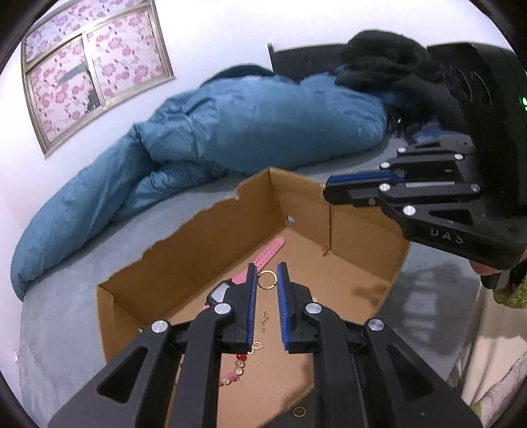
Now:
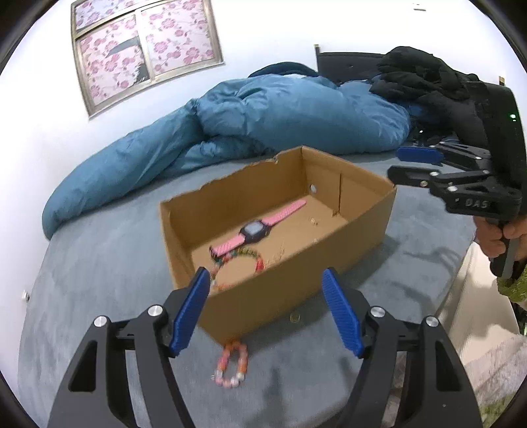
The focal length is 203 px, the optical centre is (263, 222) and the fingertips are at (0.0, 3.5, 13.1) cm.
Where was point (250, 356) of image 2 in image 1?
out of view
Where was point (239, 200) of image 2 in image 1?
[197, 257]
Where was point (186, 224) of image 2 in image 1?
[137, 300]
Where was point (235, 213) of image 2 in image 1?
[196, 275]
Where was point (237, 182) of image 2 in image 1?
[189, 237]
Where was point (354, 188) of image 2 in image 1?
[351, 222]
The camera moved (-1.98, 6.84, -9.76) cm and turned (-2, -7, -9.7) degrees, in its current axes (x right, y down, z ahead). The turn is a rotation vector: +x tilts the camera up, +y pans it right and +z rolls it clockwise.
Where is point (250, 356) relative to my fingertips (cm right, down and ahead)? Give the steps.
Match in image 1: out of view, so can't triangulate
Depth ≈ 20.1 cm
Right of the camera ≈ -1.6 cm
Down from the camera ≈ 15.9 cm
From the fingertips = (right, down, depth) - fingertips = (-1.6, 15.9, 20.1) - (0.0, 3.5, 13.1) = (-1.6, 12.4, 7.0) cm
Between the fingers? no
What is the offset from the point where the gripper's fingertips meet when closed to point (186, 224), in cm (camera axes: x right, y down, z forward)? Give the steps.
Match in image 1: (137, 300)
Lens distortion: too large to triangulate
Depth ≈ 34.4 cm
Right of the camera ≈ -13.8 cm
Down from the camera ≈ 0.4 cm
From the fingertips = (right, down, depth) - fingertips = (-13.8, 0.4, 34.4) - (0.0, 3.5, 13.1) = (-13.8, -3.1, 21.3) cm
Between the fingers? no
